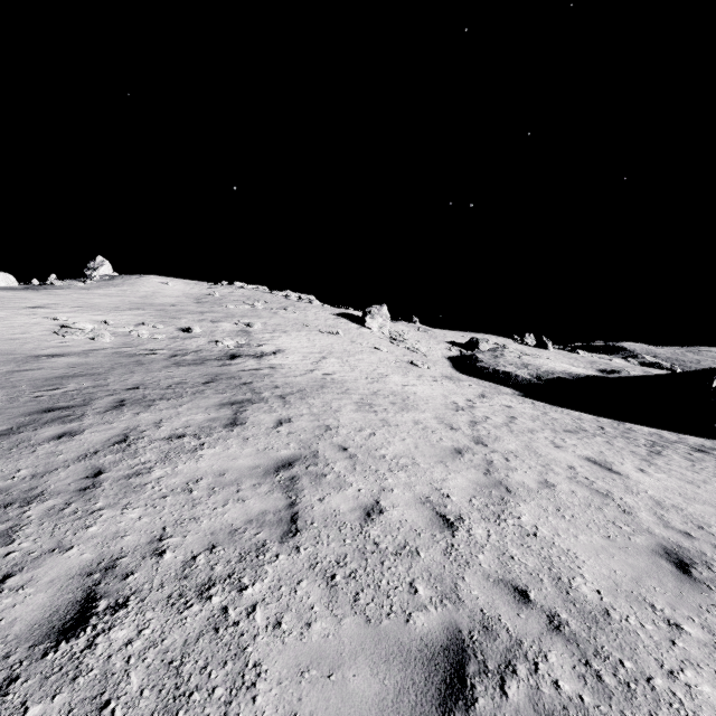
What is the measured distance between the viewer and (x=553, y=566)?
4332mm

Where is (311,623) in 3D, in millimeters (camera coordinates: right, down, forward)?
(-412, 2357, 3176)

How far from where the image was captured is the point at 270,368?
16.3 meters

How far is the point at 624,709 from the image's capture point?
263cm

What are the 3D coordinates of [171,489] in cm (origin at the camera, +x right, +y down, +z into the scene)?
(-266, 188, 512)

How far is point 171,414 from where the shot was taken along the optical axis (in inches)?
325

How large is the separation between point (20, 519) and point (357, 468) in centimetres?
456

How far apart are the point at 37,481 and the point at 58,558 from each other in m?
2.05

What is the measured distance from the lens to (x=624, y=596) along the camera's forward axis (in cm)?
393

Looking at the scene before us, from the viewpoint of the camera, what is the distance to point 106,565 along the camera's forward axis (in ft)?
11.8

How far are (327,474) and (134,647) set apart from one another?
3521 millimetres

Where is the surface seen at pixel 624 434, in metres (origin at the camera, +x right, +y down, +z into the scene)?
(13.04, 3.75, 17.50)

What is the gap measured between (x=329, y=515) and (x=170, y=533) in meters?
1.94

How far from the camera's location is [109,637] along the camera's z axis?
2.87 meters

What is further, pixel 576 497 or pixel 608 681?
pixel 576 497

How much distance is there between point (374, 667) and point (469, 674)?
75 cm

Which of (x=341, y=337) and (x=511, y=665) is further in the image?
(x=341, y=337)

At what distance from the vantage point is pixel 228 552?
3977 mm

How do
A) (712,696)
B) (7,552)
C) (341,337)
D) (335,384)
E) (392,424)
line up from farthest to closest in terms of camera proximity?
(341,337) > (335,384) > (392,424) > (7,552) > (712,696)

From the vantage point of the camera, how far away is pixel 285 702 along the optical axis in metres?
2.50

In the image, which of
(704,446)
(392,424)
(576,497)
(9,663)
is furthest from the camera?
(704,446)

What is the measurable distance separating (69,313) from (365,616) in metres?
25.7

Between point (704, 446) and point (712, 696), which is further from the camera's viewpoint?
point (704, 446)
